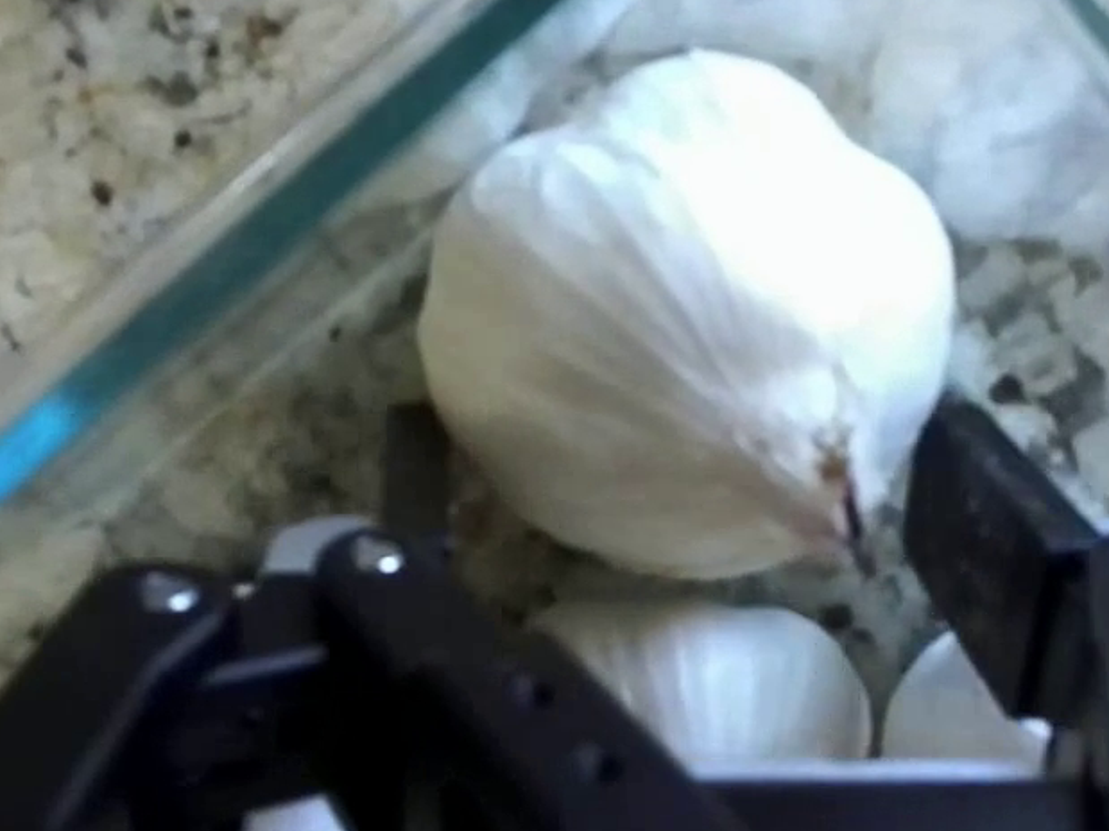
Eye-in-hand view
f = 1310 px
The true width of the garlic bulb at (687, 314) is 5.9 cm.
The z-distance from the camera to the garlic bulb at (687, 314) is 14.3 cm.
